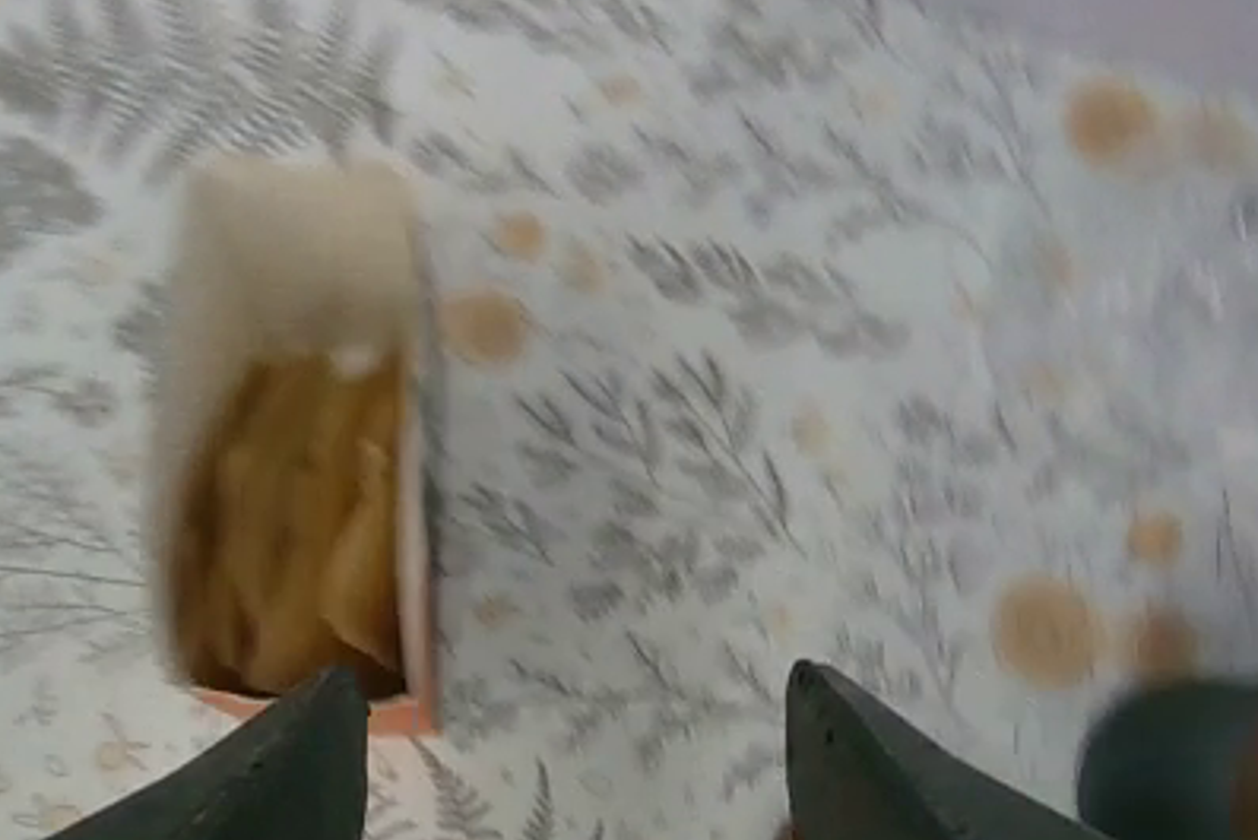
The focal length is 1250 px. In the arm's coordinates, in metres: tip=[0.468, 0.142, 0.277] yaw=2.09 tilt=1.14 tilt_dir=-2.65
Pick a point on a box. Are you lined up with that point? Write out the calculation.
Box: at (293, 255)
Going straight down, the gripper lands at: (529, 817)
Offset right in the image ≈ -0.066 m
Offset up in the image ≈ 0.140 m
Image right, in the arm's axes = (cos(yaw), sin(yaw)) = (cos(2.09), sin(2.09)) = (-0.496, 0.868)
Image up, in the arm's axes = (-sin(yaw), cos(yaw)) = (-0.868, -0.496)
Move = offset right * image right + offset up * image up = -0.066 * (-0.496, 0.868) + 0.140 * (-0.868, -0.496) = (-0.089, -0.127) m
Goal = tip + move = (0.468, 0.142) + (-0.089, -0.127) = (0.379, 0.015) m
Distance to move = sqrt((-0.089)^2 + (-0.127)^2) = 0.155 m
Lined up (within 0.02 m)? 0.155 >= 0.02, so no
